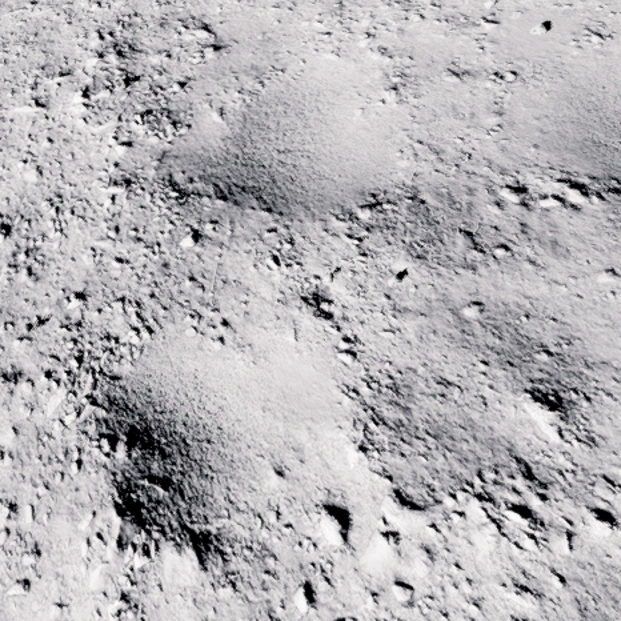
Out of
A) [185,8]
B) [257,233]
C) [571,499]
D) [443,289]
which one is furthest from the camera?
[185,8]

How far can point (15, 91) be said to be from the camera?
8.23 feet

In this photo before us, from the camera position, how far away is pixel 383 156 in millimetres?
1792

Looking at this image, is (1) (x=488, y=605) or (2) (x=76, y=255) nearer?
(1) (x=488, y=605)

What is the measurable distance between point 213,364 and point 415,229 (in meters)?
0.88

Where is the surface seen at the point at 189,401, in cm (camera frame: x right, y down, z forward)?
(-41, 31, 143)

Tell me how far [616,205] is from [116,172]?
6.73 feet

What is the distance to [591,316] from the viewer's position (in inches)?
52.6

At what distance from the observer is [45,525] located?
1.31 metres

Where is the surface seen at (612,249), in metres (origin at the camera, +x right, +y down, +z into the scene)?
(0.99, -0.19, 1.43)

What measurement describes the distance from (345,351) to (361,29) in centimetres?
171

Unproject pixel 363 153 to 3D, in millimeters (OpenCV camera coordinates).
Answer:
(217, -642, 1818)

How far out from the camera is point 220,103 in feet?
7.00

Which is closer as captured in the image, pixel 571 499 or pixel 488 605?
pixel 488 605

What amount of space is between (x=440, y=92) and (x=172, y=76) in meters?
1.37

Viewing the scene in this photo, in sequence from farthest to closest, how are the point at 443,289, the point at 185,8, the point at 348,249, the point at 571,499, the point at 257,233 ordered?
the point at 185,8, the point at 257,233, the point at 348,249, the point at 443,289, the point at 571,499

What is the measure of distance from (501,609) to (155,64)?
280cm

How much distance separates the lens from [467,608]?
1036 mm

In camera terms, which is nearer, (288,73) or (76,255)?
(76,255)

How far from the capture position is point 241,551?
1184 mm

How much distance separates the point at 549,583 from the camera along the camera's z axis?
3.39 feet

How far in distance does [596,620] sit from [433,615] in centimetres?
38

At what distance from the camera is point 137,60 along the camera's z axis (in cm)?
243
